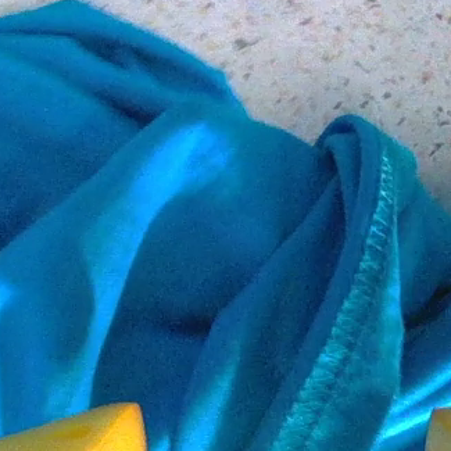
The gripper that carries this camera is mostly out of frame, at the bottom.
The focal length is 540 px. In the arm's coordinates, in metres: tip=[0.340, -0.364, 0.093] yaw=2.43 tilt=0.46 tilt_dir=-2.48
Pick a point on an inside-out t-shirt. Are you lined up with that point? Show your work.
Inside-out t-shirt: pixel (110, 253)
Spot straight below the gripper: (278, 417)
Offset right in the picture: about -0.037 m
Offset up in the picture: about 0.030 m
Picture right, in the arm's axes = (cos(yaw), sin(yaw)) = (cos(2.43), sin(2.43)) = (-0.757, 0.653)
Picture up, in the arm's axes = (-sin(yaw), cos(yaw)) = (-0.653, -0.757)
Move = offset right * picture right + offset up * picture up = -0.037 * (-0.757, 0.653) + 0.030 * (-0.653, -0.757) = (0.008, -0.047) m
New position = tip + move = (0.340, -0.364) + (0.008, -0.047) = (0.348, -0.411) m
Length of the move = sqrt(0.008^2 + (-0.047)^2) = 0.048 m
Lined up (within 0.02 m)? 0.048 >= 0.02, so no
